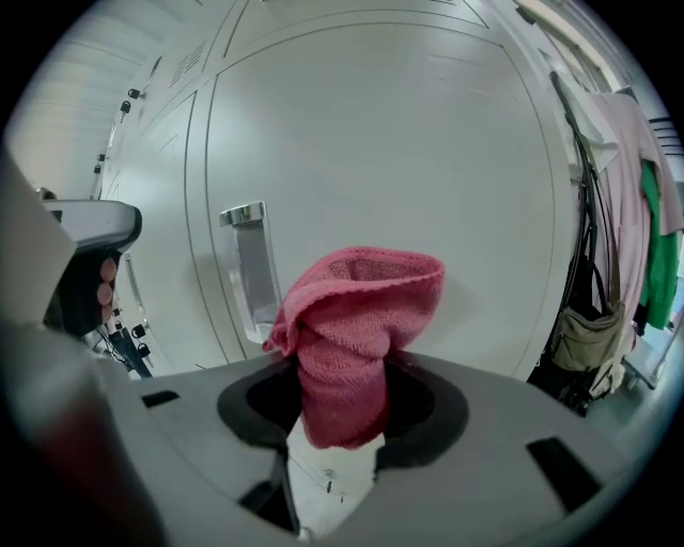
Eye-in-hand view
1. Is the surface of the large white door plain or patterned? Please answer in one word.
Plain
2. Are the camera and the spot at [311, 384] less than 4 cm apart? (yes/no)
No
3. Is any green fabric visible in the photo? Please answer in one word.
Yes
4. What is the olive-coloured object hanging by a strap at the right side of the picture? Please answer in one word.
Bag
5. Am I right that the cloth at [347, 332] is closer to the camera than the handle at [253, 268], or not? (yes/no)
Yes
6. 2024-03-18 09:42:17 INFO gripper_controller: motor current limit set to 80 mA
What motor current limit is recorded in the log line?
The recorded motor current limit is 80 mA.
7. Compare the depth of the spot at [219, 301] and the spot at [267, 370]; which is closer to the camera?
Comparing how far the spot at [219, 301] and the spot at [267, 370] are from the camera, the nearer is the spot at [267, 370].
